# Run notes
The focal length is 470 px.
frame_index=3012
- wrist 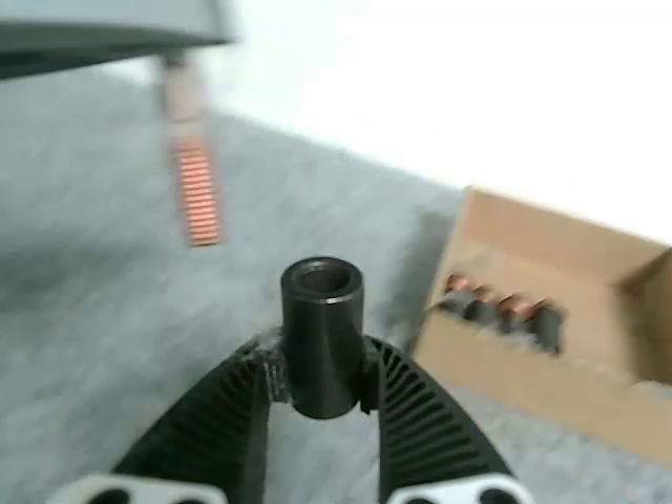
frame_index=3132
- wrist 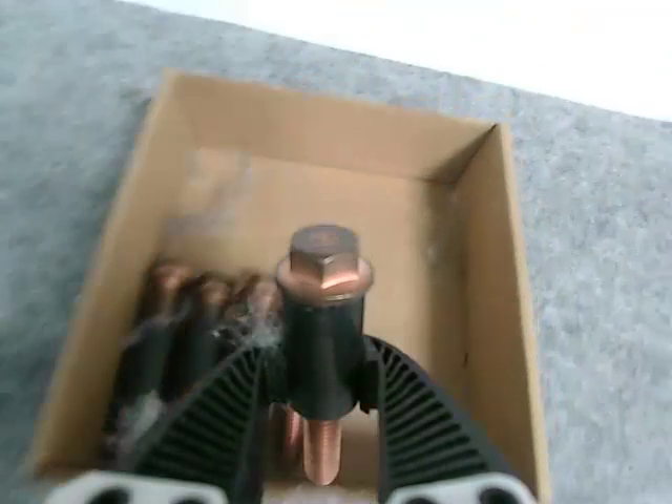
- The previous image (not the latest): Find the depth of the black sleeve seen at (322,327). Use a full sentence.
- The camera sees the black sleeve seen at (322,327) at a depth of 10.4 cm.
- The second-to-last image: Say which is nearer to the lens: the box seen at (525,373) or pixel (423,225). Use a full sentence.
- Between the box seen at (525,373) and pixel (423,225), the one closer to the camera is the box seen at (525,373).
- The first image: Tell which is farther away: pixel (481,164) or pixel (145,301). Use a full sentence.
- Of pixel (481,164) and pixel (145,301), the one sitting further away is pixel (481,164).
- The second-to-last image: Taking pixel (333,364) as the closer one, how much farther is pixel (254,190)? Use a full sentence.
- The depth offset of pixel (254,190) relative to pixel (333,364) is 27.1 cm.
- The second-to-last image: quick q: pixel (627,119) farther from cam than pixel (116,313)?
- Yes
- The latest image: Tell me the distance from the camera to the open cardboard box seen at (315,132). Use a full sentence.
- The open cardboard box seen at (315,132) has a depth from the camera of 23.9 cm.
